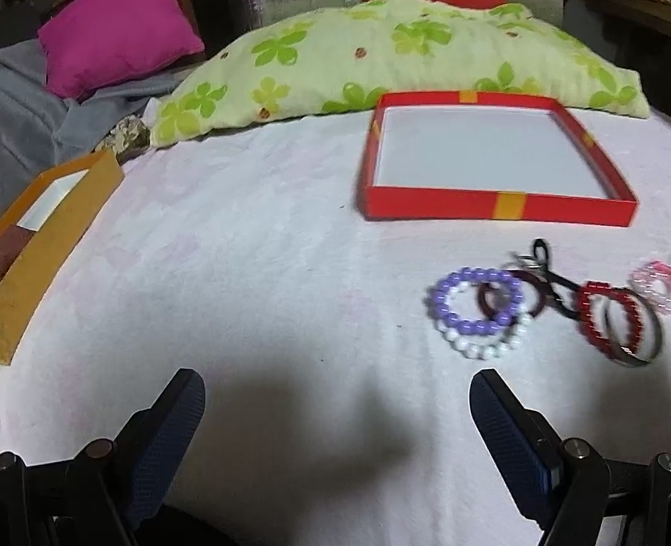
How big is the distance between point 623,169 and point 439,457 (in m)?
0.414

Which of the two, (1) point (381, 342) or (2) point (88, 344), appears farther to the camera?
(2) point (88, 344)

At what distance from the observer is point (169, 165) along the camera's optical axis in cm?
49.6

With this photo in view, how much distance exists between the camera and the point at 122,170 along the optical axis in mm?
503

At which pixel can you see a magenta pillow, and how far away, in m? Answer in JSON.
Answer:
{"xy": [115, 27], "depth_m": 0.574}

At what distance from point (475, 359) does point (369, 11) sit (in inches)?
24.99

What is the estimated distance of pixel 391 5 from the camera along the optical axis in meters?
0.584

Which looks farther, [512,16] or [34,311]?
[512,16]

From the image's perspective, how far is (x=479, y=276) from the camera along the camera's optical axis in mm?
240

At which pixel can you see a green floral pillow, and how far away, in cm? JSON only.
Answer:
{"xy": [393, 56], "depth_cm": 47.1}

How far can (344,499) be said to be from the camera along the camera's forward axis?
177mm

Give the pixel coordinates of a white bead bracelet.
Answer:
[484,346]

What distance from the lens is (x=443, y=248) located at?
0.288 m

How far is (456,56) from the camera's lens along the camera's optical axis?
460mm

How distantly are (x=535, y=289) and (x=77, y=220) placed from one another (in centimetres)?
53.7

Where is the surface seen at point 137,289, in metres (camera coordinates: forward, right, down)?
(0.309, -0.188, 0.016)

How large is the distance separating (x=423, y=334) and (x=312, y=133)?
345 millimetres

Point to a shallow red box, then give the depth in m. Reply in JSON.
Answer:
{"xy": [494, 207], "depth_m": 0.288}

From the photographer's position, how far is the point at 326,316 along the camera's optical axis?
0.851ft

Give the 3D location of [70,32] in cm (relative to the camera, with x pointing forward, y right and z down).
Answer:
(56.4, -64.7, -59.0)

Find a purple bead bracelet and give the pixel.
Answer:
(477, 303)

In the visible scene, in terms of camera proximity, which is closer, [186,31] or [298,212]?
[298,212]

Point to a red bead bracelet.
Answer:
[608, 319]
